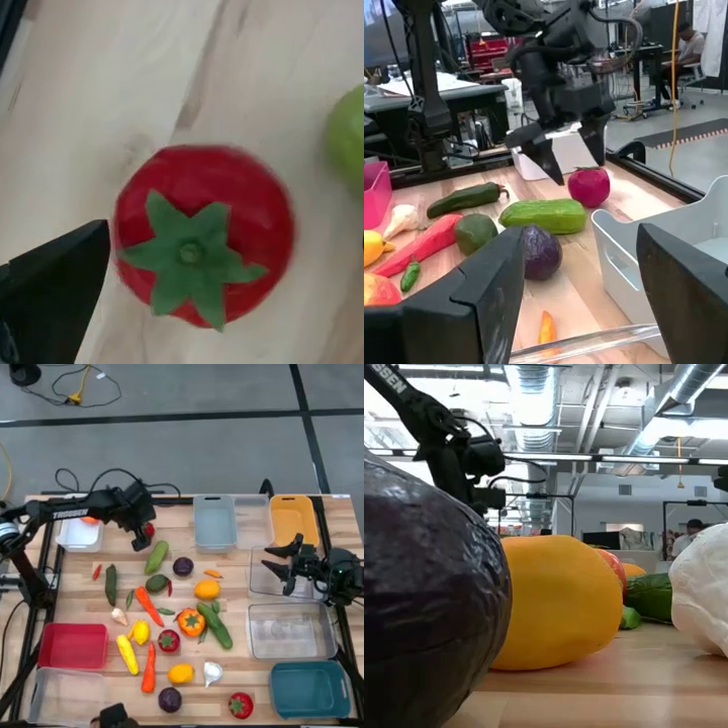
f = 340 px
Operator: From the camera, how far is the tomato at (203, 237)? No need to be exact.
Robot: around 10 cm
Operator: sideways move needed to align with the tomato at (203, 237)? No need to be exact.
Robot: 1 cm to the left
